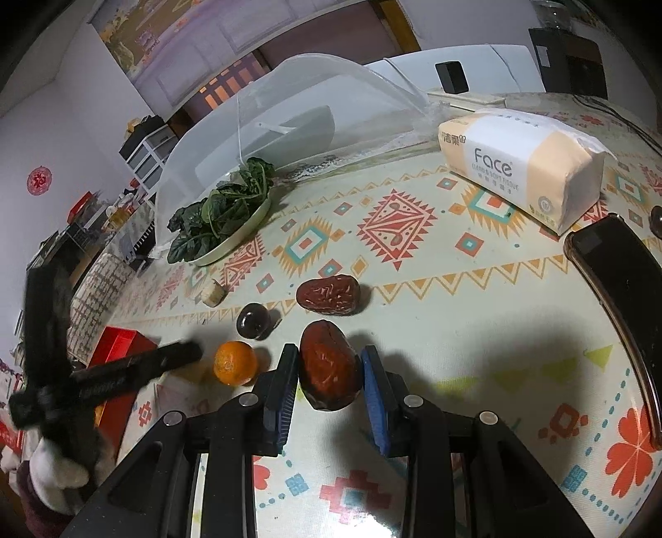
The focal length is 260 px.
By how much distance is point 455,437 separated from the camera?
0.06 metres

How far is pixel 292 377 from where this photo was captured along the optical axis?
0.10 m

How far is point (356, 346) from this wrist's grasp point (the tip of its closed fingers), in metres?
0.03

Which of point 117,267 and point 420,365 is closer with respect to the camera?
point 420,365

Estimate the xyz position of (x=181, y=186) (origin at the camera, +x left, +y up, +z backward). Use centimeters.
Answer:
(33.5, 22.9, -48.4)

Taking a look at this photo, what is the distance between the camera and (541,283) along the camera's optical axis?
0.376 ft

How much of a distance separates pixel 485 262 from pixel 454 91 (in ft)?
1.32

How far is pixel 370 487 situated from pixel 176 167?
64.2 cm

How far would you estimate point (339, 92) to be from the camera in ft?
0.93

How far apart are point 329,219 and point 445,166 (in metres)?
0.14

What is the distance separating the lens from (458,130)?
16.5cm

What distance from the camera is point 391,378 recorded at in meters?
0.09

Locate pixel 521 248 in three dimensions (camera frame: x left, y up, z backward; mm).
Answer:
(-134, 25, -135)

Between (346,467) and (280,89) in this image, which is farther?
(280,89)

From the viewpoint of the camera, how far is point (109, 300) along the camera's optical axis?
2.126 feet

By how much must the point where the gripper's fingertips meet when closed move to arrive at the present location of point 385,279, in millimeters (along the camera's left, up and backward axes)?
(-40, 40, -47)

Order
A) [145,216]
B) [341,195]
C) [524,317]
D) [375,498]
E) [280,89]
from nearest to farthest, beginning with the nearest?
[375,498] → [524,317] → [341,195] → [280,89] → [145,216]

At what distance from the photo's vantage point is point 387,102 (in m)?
0.25

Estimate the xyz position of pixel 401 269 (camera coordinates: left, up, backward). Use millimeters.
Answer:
(-53, 12, -176)

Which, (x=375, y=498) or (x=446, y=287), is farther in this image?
(x=446, y=287)

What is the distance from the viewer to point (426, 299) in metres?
0.15

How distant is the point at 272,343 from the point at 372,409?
118 millimetres

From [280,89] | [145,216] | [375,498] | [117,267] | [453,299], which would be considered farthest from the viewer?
[145,216]

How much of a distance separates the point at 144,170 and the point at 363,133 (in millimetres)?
1611

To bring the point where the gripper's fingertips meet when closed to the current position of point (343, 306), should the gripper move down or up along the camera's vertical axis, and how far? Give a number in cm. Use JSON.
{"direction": "up", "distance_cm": 2.3}

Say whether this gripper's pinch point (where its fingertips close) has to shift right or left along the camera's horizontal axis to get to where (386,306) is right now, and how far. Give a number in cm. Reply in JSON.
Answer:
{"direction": "right", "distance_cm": 3.8}

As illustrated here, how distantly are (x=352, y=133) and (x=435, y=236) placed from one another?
0.21m
